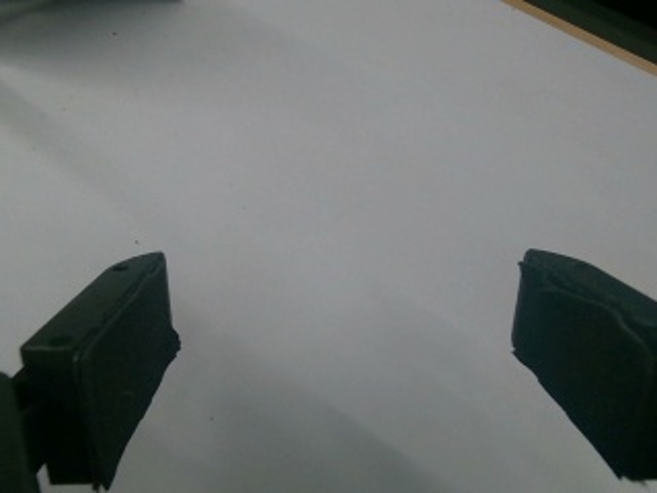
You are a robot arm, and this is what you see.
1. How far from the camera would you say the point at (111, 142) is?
around 6.5 inches
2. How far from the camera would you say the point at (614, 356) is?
around 2.8 inches
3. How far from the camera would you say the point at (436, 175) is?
around 8.2 inches
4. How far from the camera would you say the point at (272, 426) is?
around 4.7 inches
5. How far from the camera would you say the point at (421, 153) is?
around 8.5 inches
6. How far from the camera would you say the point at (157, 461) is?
around 4.2 inches
